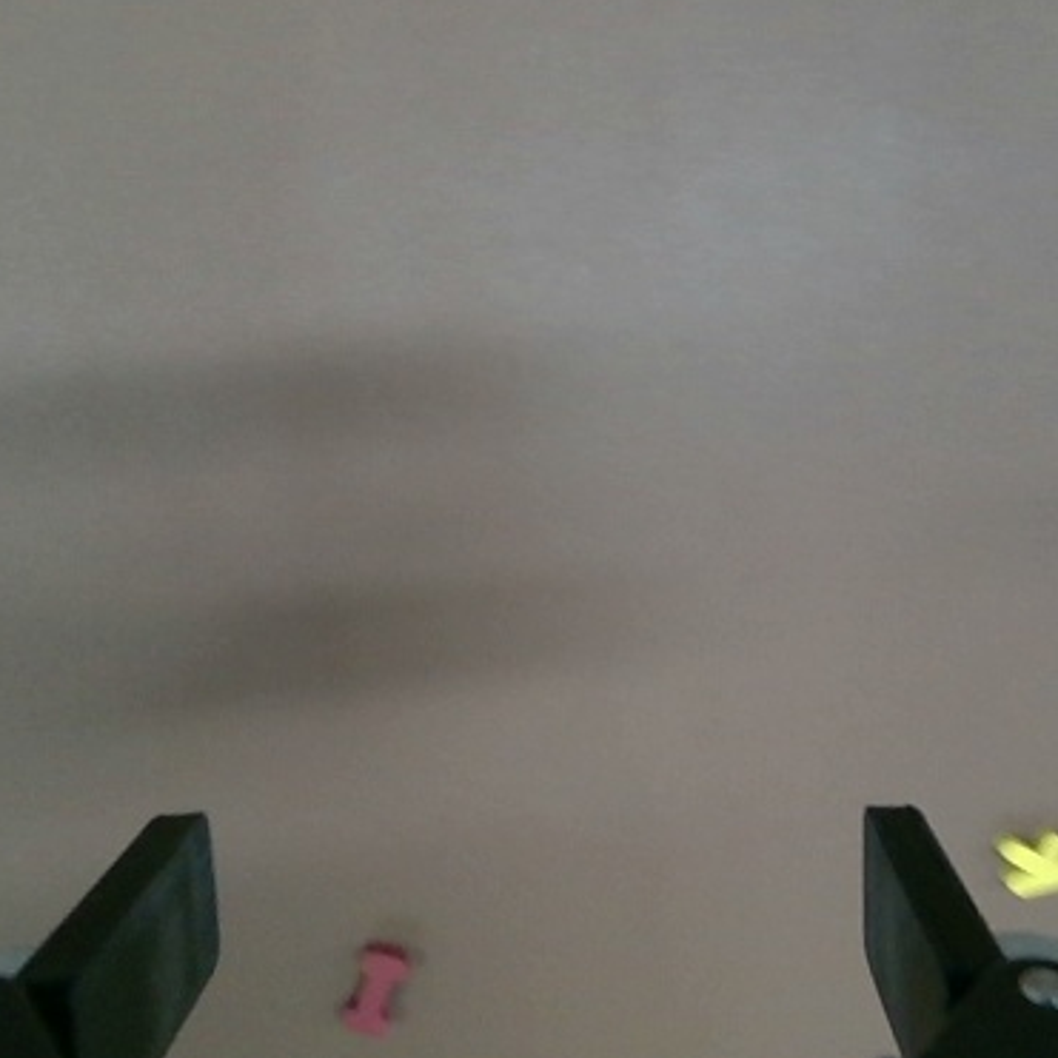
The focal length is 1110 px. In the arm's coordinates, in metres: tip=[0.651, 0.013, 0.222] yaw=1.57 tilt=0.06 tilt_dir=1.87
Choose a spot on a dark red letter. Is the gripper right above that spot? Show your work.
Dark red letter: pixel (380, 988)
Spot straight below the gripper: (542, 528)
Gap right in the image ≈ -0.062 m
Gap up in the image ≈ -0.168 m
Image right, in the arm's axes = (cos(yaw), sin(yaw)) = (cos(1.57), sin(1.57)) = (0.001, 1.000)
Image up, in the arm's axes = (-sin(yaw), cos(yaw)) = (-1.000, 0.001)
Move = gap right × image right + gap up × image up = -0.062 × (0.001, 1.000) + (-0.168) × (-1.000, 0.001) = (0.168, -0.062) m
Target = tip + move = (0.651, 0.013) + (0.168, -0.062) = (0.819, -0.049) m
Distance to move = √(0.168² + (-0.062)²) = 0.179 m
Lined up (within 0.02 m)? 0.179 ≥ 0.02, so no
